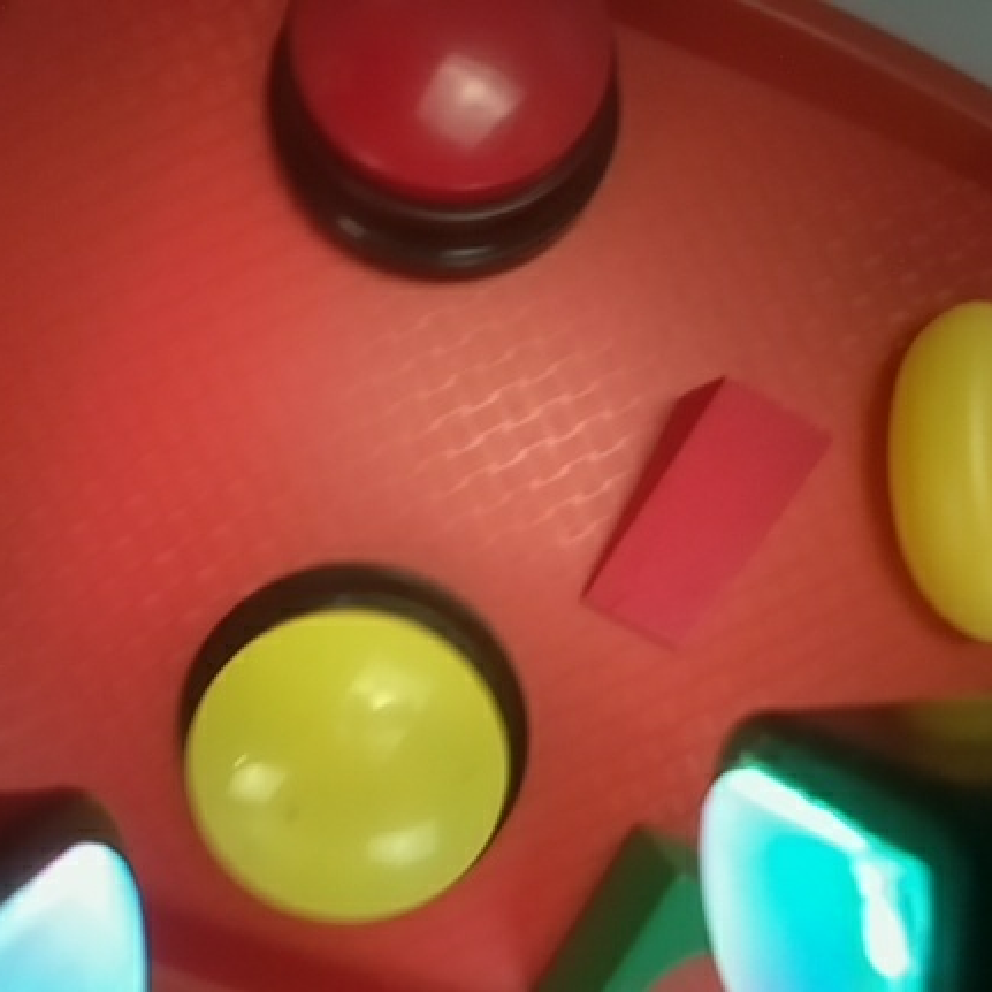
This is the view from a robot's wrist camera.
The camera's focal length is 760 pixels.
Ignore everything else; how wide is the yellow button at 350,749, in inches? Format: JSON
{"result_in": 2.7}
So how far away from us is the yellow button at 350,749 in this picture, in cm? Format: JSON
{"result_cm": 16.2}
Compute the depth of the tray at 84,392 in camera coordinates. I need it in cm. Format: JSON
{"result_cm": 18.4}
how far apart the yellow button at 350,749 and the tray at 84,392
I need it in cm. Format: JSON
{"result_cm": 10.8}
